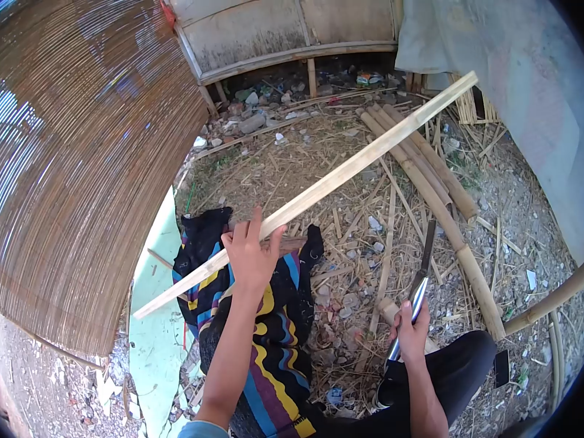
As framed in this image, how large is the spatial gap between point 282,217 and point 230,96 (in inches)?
95.90

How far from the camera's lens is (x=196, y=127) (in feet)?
5.084

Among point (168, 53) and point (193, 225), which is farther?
point (168, 53)

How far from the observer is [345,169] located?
1.135ft

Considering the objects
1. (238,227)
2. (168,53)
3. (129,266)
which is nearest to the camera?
(238,227)

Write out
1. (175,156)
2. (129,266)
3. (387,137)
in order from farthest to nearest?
(175,156)
(129,266)
(387,137)

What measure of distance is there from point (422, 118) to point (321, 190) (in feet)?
0.737

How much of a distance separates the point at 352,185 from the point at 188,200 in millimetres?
1031

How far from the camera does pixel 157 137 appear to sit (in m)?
1.142

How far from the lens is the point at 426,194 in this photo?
0.984 metres

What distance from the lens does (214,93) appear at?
79.10 inches

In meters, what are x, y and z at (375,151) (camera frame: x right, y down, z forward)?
(0.138, -0.108, 0.337)

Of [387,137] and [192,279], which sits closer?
[387,137]

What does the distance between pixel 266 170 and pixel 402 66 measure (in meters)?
1.414

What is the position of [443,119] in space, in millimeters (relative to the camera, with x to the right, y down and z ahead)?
(1252, -779, 1378)

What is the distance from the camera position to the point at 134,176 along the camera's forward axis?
1030 mm

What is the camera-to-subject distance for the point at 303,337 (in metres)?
0.751

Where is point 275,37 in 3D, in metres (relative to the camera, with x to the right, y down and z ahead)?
(-0.096, -1.390, 1.306)

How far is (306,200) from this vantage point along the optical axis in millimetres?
366

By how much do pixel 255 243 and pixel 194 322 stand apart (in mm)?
812

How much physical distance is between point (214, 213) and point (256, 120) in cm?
94.4

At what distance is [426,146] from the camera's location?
1.135m
